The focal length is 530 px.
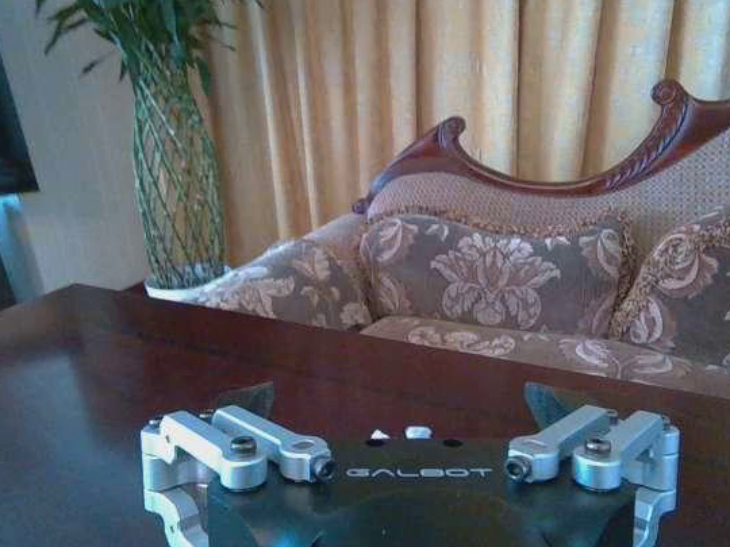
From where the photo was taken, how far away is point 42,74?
225.8cm

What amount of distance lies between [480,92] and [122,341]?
182.7 cm

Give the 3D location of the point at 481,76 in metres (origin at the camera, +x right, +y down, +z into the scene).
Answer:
(0.444, -0.751, 1.991)

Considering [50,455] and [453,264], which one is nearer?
[50,455]

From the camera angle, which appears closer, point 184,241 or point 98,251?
point 184,241

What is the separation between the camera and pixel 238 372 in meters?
0.426

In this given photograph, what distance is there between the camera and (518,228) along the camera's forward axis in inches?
54.80

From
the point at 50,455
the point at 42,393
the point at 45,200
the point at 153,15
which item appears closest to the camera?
the point at 50,455

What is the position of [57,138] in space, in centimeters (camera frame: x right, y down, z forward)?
(-136.2, -60.0, 234.6)

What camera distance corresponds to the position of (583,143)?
1.894 meters

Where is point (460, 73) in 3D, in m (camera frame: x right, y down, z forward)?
(0.369, -0.775, 2.028)

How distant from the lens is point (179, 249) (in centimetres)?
203.9

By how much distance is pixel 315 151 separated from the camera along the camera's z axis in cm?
236.6

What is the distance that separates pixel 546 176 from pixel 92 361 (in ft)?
6.100

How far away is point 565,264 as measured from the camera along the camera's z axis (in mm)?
1277

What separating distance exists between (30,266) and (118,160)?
2.158 feet

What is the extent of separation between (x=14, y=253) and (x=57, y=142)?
52.7cm

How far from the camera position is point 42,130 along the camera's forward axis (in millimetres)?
2289

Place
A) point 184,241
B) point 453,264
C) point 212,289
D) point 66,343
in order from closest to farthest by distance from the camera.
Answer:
point 66,343 < point 212,289 < point 453,264 < point 184,241

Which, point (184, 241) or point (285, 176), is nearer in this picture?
point (184, 241)

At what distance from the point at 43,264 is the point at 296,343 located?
7.663 feet

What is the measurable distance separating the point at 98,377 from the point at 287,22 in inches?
85.28

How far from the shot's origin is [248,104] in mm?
2491
